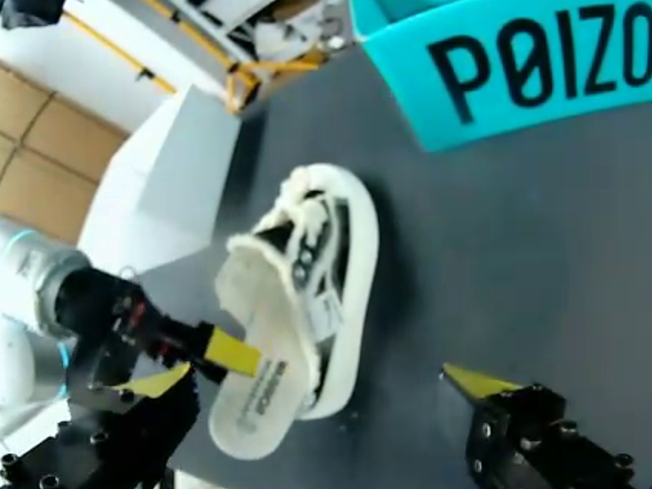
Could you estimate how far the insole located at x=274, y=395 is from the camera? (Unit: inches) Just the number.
9.2

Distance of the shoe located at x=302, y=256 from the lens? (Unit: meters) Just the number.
0.260

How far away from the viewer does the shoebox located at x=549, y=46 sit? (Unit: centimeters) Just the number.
18.8

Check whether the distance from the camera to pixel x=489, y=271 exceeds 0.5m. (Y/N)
N

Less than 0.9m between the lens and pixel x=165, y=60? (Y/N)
N

